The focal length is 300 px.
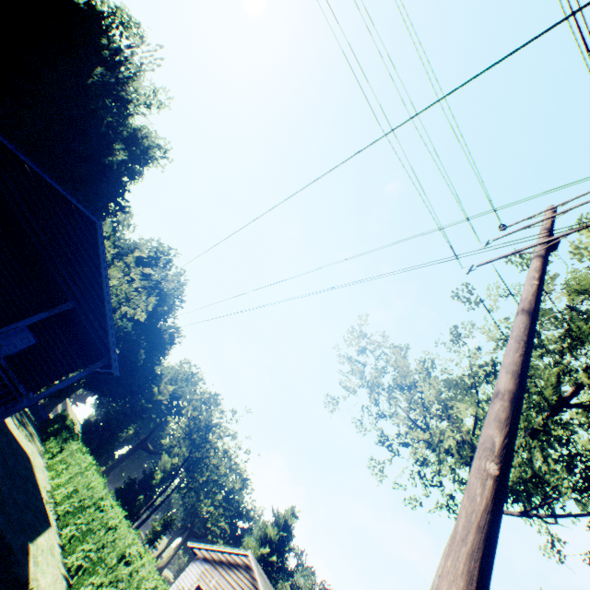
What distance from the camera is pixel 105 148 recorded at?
129ft

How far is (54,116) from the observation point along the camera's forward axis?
105 feet

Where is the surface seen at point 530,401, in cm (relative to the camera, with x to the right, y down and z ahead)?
(627, 284, 786)

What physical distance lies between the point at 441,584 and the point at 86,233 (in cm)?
1425

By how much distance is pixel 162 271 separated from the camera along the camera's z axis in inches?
2864

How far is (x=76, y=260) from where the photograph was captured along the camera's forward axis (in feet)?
37.4

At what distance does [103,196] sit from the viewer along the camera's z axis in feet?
154

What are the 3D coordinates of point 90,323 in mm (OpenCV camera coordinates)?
(-7863, 1083, 11359)

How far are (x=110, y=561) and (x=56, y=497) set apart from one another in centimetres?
1059

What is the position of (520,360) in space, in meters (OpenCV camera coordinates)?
(2.13, 0.62, 2.78)

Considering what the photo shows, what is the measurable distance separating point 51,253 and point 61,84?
34.7 metres

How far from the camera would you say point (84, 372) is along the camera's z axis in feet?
36.0

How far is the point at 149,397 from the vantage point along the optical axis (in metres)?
78.2

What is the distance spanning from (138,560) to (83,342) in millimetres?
8888

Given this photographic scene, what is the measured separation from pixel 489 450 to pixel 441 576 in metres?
0.88

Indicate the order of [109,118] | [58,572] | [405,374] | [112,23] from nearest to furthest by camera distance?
[58,572] < [405,374] < [109,118] < [112,23]

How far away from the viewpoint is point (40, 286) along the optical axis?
14422 mm

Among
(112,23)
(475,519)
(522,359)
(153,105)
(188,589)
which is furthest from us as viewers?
(153,105)

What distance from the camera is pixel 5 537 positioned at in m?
8.45

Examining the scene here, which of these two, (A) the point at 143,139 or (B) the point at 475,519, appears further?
(A) the point at 143,139

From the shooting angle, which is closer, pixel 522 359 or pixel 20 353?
pixel 522 359

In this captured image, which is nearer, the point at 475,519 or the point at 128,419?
the point at 475,519

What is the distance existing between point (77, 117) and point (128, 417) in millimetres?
66259
